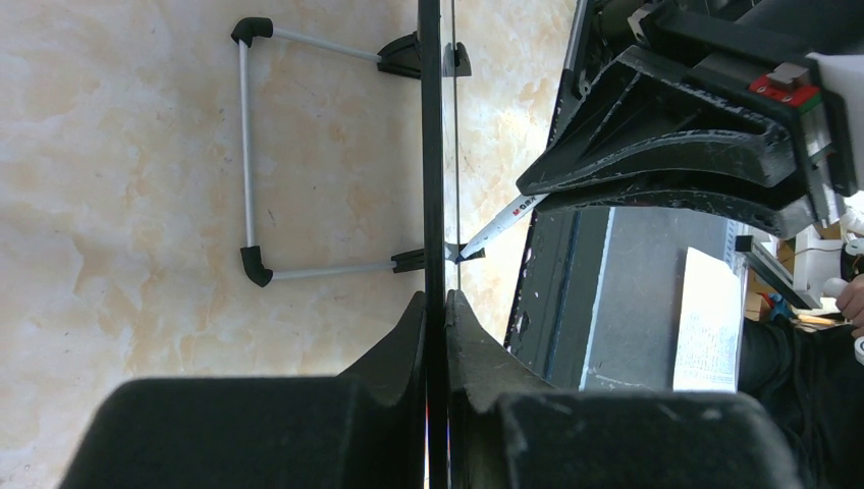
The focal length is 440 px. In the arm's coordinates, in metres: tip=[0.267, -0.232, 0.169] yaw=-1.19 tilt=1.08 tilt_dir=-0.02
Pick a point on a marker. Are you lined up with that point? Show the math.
Marker: pixel (523, 204)
Going straight down, the gripper lands at: (290, 291)
Error right in the image ~ 0.089 m
Error up in the image ~ 0.048 m
Image right, in the arm's axes = (cos(yaw), sin(yaw)) = (cos(-1.19), sin(-1.19)) = (0.372, -0.928)
Image up, in the arm's axes = (-sin(yaw), cos(yaw)) = (0.928, 0.372)
Move = error right * image right + error up * image up = 0.089 * (0.372, -0.928) + 0.048 * (0.928, 0.372) = (0.078, -0.065) m
Target = tip + move = (0.267, -0.232) + (0.078, -0.065) = (0.345, -0.297) m
Distance to move = sqrt(0.078**2 + (-0.065)**2) = 0.102 m
Lined up (within 0.02 m)? 0.102 >= 0.02, so no
